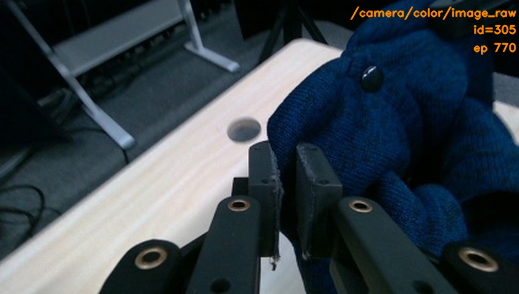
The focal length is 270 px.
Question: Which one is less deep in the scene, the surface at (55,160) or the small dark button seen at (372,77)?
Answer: The small dark button seen at (372,77) is nearer the lens.

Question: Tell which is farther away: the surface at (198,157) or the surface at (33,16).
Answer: The surface at (33,16) is more distant.

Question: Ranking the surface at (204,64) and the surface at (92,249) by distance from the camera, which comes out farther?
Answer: The surface at (204,64) is deeper.

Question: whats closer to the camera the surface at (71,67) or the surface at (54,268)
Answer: Looks like the surface at (54,268).

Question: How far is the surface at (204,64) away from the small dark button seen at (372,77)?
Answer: About 1792mm.

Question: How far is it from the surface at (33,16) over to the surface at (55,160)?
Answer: Looks like 829mm.

